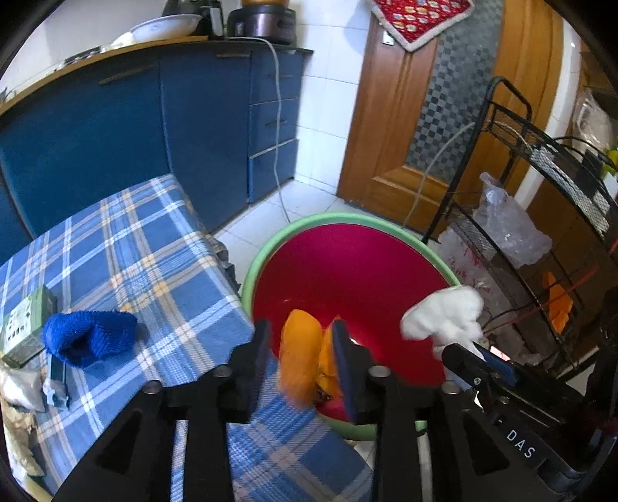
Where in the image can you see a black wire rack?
(541, 216)

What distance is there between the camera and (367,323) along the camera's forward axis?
0.401 metres

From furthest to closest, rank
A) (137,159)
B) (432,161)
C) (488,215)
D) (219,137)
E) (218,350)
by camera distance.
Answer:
(432,161)
(219,137)
(137,159)
(488,215)
(218,350)

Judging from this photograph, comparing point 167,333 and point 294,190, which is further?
point 294,190

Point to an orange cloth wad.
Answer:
(299,361)

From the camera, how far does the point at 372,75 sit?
74.0 centimetres

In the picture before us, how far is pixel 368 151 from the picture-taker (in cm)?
99.9

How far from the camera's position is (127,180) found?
49.2 cm

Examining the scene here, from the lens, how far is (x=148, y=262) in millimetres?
187

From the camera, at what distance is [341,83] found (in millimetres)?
878

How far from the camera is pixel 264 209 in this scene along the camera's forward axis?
45.83 inches

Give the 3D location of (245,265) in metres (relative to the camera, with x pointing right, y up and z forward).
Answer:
(-0.233, -0.006, 0.928)

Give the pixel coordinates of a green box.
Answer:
(23, 324)

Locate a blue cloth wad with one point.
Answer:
(89, 340)

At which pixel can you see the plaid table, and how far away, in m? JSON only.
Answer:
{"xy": [154, 247], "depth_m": 0.200}

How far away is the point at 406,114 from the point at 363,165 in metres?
0.338

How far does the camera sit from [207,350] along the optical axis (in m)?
0.145

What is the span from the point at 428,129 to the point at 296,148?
0.714m

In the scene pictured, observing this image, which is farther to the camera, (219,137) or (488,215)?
(219,137)

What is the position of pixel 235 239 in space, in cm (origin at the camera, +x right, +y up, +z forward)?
(-29.8, 10.4, 101.0)

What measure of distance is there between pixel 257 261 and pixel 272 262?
2.3 centimetres

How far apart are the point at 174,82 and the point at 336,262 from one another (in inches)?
25.79

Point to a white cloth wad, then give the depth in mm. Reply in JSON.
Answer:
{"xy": [443, 315], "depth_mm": 154}
